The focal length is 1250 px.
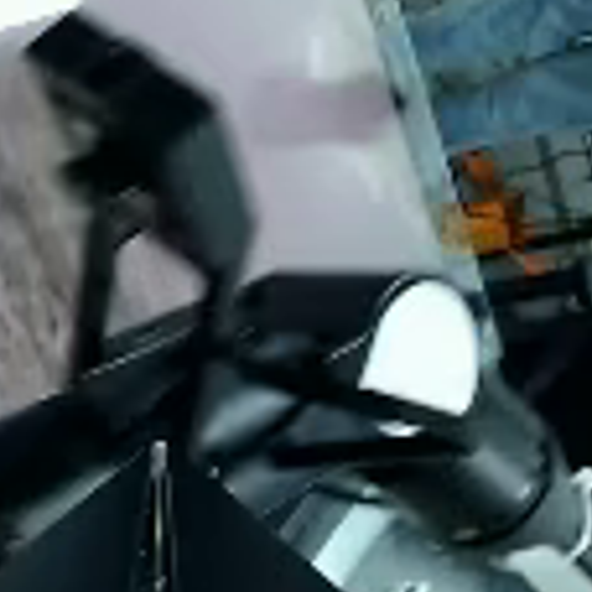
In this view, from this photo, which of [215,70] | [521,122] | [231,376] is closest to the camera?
[231,376]

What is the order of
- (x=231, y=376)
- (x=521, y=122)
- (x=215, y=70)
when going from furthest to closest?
(x=521, y=122) → (x=215, y=70) → (x=231, y=376)

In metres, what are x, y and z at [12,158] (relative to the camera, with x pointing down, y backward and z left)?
(-0.072, -0.642, 0.147)

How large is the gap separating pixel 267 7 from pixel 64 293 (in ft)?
1.195

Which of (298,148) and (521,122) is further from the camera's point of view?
(521,122)

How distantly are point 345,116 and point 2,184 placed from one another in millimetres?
457

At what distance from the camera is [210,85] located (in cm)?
84.5

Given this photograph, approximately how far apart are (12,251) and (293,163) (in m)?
0.348

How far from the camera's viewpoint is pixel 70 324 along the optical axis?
0.668 metres

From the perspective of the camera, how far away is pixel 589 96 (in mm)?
2210

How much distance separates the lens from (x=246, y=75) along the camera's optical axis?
0.894 metres

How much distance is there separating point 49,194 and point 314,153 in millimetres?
348

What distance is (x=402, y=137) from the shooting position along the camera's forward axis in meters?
1.143

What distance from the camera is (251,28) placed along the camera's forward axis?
0.910 meters

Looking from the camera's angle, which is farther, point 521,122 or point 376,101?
point 521,122

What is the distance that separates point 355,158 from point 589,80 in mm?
1264

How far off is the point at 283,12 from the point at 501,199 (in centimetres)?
184.1

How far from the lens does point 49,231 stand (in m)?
0.663

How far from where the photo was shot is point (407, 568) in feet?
3.284

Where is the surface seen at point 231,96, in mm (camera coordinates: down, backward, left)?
(-139, -868, 45)

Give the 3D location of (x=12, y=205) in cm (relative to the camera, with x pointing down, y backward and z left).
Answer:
(-4.7, -63.7, 14.6)

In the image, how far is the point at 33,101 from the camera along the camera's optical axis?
0.664 m

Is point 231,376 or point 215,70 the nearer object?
point 231,376
